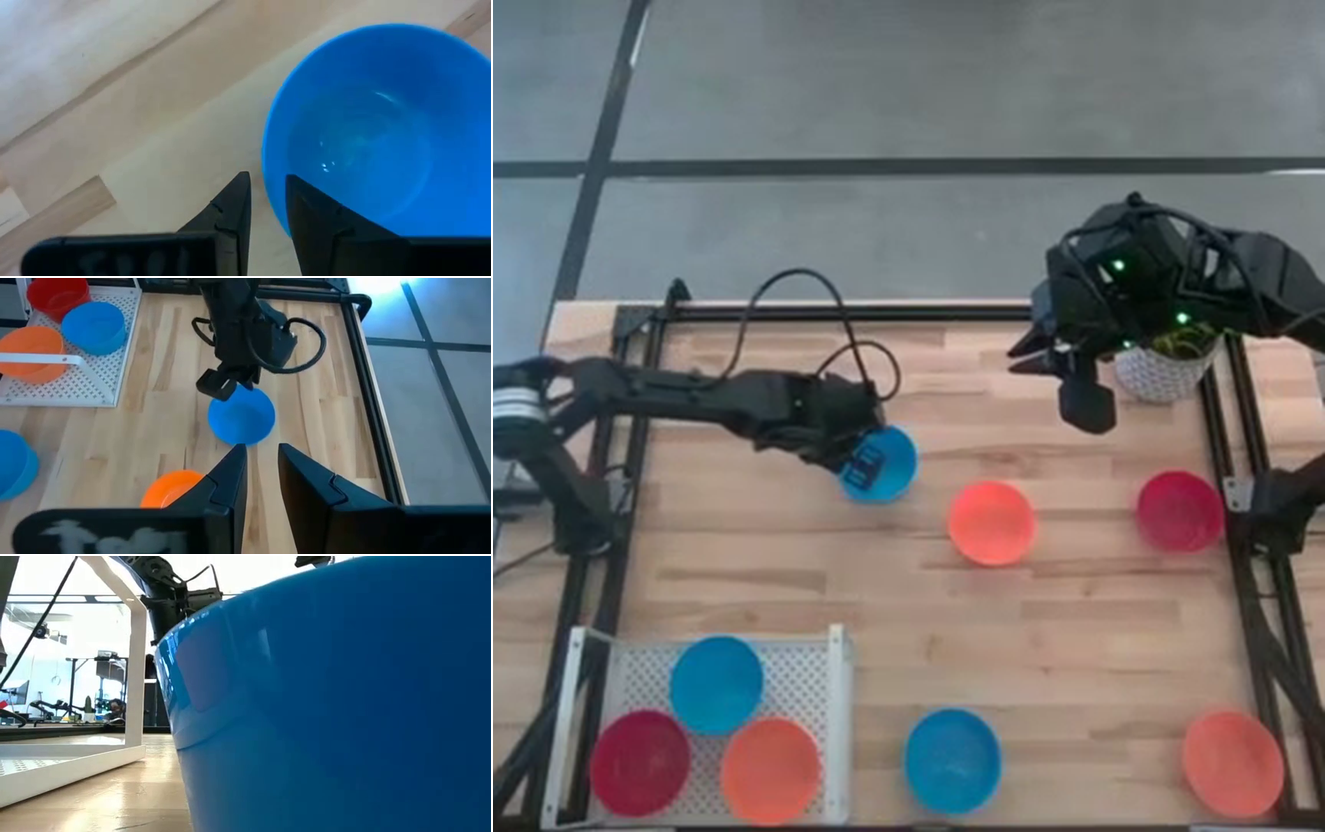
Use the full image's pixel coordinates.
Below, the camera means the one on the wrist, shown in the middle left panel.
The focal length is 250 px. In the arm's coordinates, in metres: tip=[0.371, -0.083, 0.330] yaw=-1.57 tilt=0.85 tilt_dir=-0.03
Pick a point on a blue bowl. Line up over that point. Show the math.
Blue bowl: at (241, 417)
Where the gripper would land: (242, 523)
Gap right in the image: about -0.004 m
Gap up in the image: about 0.188 m
Image right, in the arm's axes = (cos(yaw), sin(yaw)) = (cos(-1.57), sin(-1.57)) = (0.001, -1.000)
Image up, in the arm's axes = (-sin(yaw), cos(yaw)) = (1.000, 0.001)
Move = gap right * image right + gap up * image up = -0.004 * (0.001, -1.000) + 0.188 * (1.000, 0.001) = (0.188, 0.004) m
Target = tip + move = (0.371, -0.083) + (0.188, 0.004) = (0.559, -0.079) m
Distance to move = sqrt(0.188^2 + 0.004^2) = 0.188 m
Lined up to begin with (within 0.02 m)? 0.188 >= 0.02, so no
